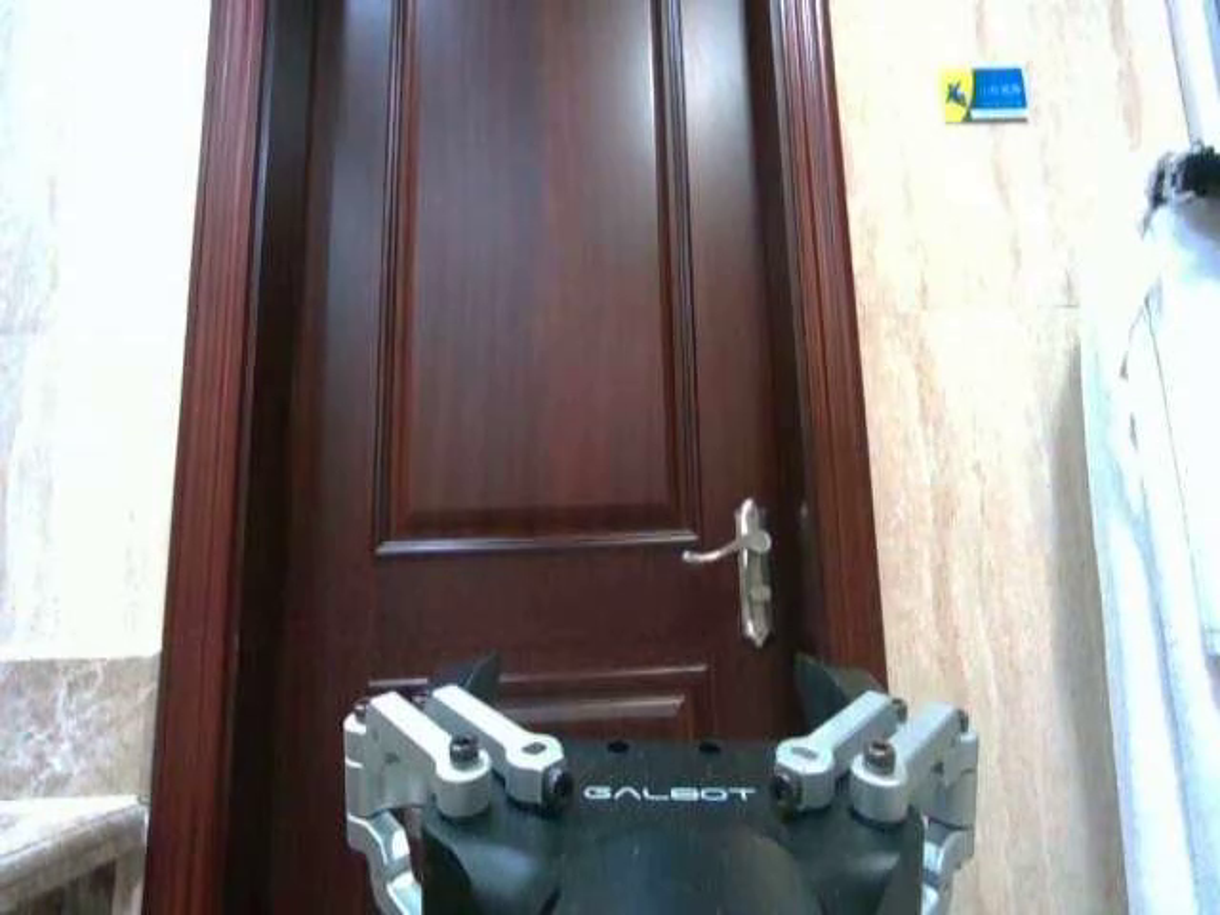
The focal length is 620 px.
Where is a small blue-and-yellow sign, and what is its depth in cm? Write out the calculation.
Position in the image: (984, 94)
Edges: (942, 97), (1024, 92)
Apparent size = sqrt((1024 - 942)**2 + (97 - 92)**2) = 82 px
Real size ~ 11.8 cm
Distance from the camera = focal length * real size / apparent size = 620 * 11.8 / 82 = 89.2 cm
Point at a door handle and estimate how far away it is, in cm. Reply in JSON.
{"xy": [752, 544], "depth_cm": 84.4}
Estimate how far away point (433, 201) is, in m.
0.927
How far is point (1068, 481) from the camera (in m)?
0.785
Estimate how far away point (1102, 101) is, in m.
0.871
